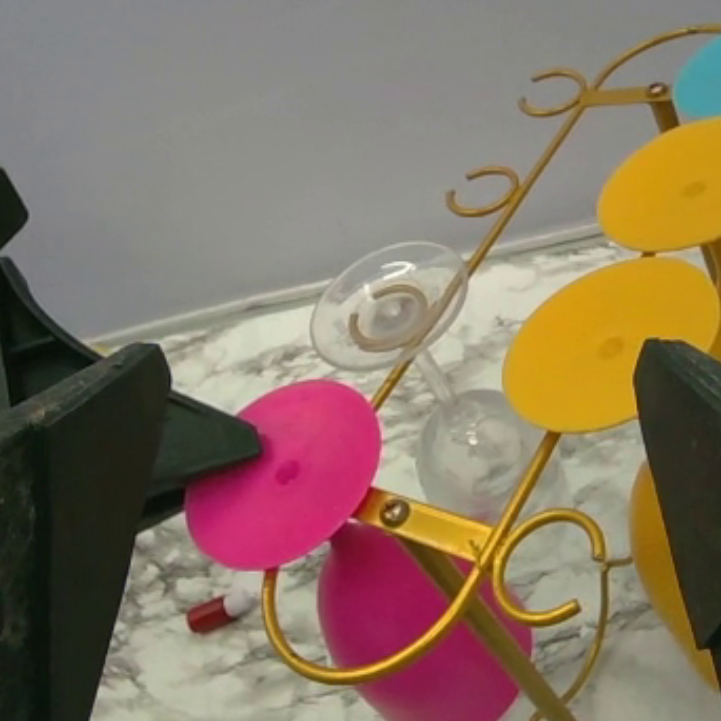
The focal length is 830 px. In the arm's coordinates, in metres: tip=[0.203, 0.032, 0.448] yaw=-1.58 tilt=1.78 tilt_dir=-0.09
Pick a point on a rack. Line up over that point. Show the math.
Rack: at (456, 525)
Going straight down, the gripper lands: below the image
Offset right in the image ≈ -0.029 m
Offset up in the image ≈ 0.041 m
Image right, in the arm's axes = (cos(yaw), sin(yaw)) = (cos(-1.58), sin(-1.58)) = (-0.009, -1.000)
Image up, in the arm's axes = (-sin(yaw), cos(yaw)) = (1.000, -0.009)
Move = offset right · image right + offset up · image up = -0.029 · (-0.009, -1.000) + 0.041 · (1.000, -0.009) = (0.041, 0.029) m
Target = tip + move = (0.203, 0.032) + (0.041, 0.029) = (0.244, 0.061) m
Length of the move = √(0.041² + 0.029²) = 0.050 m
Lined up to begin with (within 0.02 m)? 0.050 ≥ 0.02, so no
